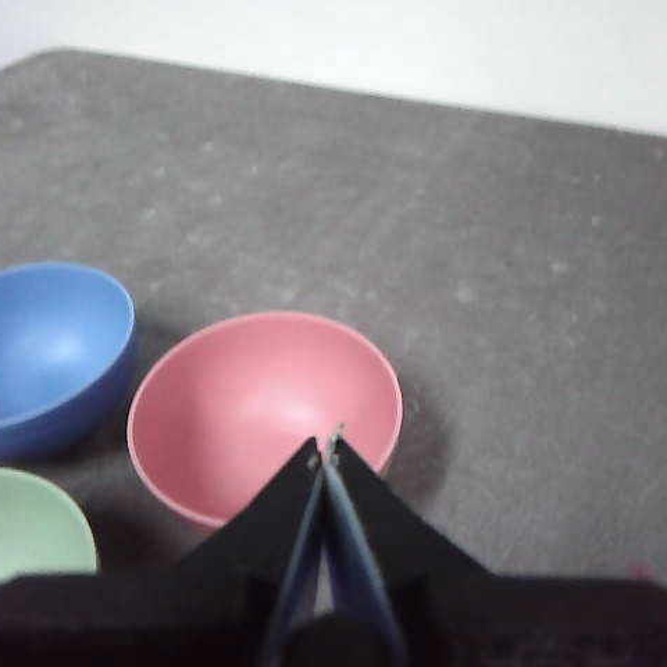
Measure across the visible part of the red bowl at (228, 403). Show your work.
True size ≈ 14.9 cm
Opposite edges: (130, 455), (389, 366)
Size in the image = sqrt((389 - 130)^2 + (455 - 366)^2) = 274 px
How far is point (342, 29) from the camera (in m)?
0.777
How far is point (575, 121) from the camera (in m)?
0.723
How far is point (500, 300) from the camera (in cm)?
50.5
